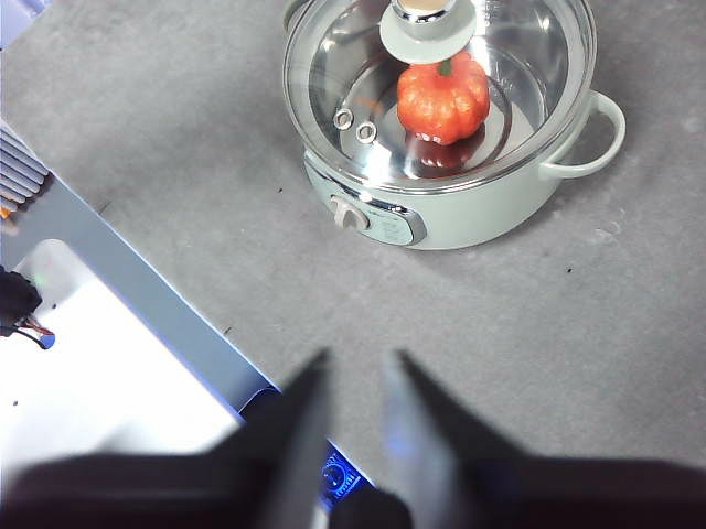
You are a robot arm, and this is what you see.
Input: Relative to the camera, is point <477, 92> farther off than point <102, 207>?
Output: No.
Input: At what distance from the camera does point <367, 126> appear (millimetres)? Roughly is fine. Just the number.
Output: 497
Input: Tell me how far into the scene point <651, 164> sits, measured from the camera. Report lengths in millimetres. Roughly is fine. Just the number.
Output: 464
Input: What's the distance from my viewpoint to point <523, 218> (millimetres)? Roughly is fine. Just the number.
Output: 434
